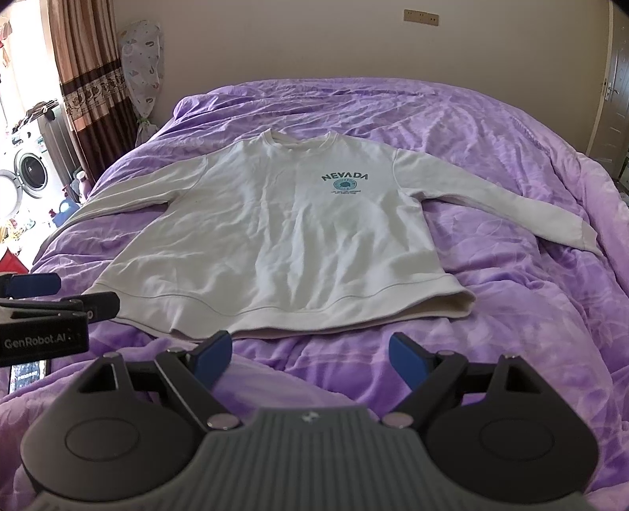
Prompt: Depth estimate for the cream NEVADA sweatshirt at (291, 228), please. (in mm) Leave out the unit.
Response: 477

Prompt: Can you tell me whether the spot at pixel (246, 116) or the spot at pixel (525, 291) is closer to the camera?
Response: spot at pixel (525, 291)

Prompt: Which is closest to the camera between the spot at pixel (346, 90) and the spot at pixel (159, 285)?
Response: spot at pixel (159, 285)

